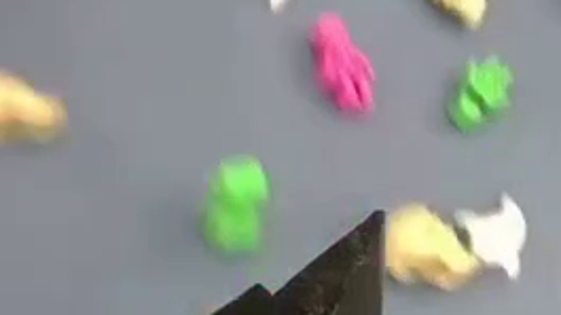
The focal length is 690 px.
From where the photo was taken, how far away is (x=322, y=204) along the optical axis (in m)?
0.227

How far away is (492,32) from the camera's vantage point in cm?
29.3

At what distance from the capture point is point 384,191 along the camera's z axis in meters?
0.236

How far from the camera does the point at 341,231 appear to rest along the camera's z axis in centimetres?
22.4

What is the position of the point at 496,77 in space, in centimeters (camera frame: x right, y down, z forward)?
(8.6, -3.2, 26.4)

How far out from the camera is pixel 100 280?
7.74 inches

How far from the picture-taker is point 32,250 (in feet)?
0.641

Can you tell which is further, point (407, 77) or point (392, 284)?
point (407, 77)

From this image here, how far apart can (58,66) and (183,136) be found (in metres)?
0.042

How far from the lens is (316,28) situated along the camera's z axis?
26.1 cm

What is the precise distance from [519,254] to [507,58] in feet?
0.305

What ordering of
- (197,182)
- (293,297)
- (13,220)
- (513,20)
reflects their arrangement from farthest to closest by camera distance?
(513,20), (197,182), (13,220), (293,297)

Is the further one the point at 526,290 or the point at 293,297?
the point at 526,290

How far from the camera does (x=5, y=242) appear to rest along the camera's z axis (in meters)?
0.195

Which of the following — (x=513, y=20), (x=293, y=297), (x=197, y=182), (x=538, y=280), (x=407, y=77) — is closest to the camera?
(x=293, y=297)

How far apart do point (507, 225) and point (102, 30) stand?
0.492ft

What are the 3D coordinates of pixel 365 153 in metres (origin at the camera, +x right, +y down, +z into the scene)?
(0.030, -0.002, 0.241)

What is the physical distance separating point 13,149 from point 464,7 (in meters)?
0.176

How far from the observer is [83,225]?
20.2 cm

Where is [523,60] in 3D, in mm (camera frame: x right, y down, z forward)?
(109, -43, 291)

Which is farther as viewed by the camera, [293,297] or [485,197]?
[485,197]

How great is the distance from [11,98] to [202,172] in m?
0.056

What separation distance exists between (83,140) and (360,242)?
142mm
